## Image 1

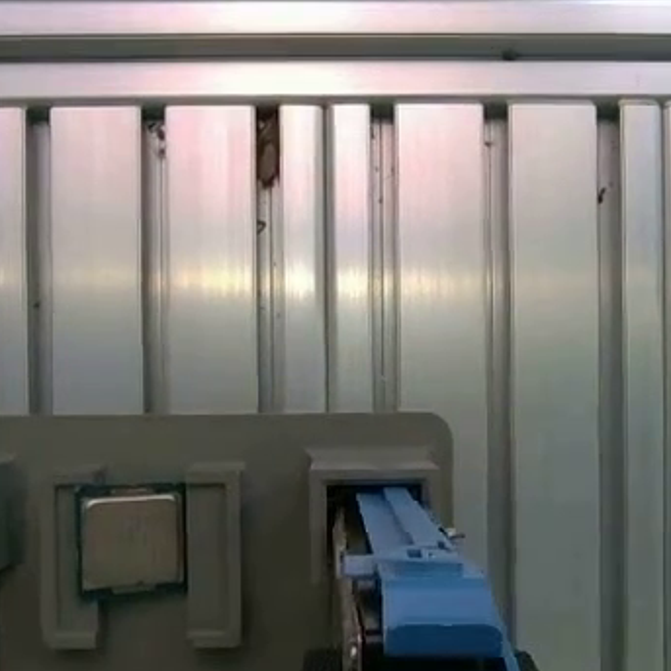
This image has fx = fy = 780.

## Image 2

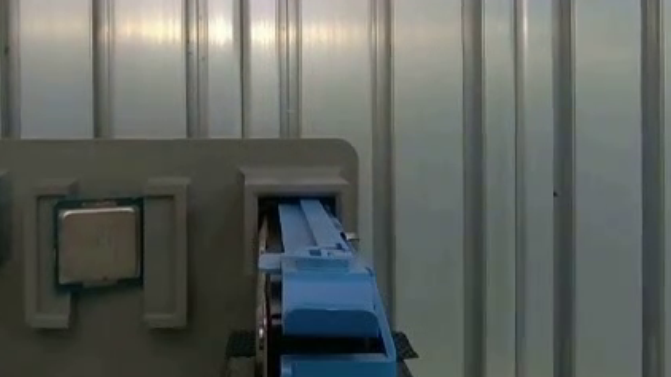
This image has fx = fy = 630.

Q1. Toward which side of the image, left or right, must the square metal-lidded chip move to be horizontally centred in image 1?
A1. Right.

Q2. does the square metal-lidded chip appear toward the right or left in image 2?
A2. Left.

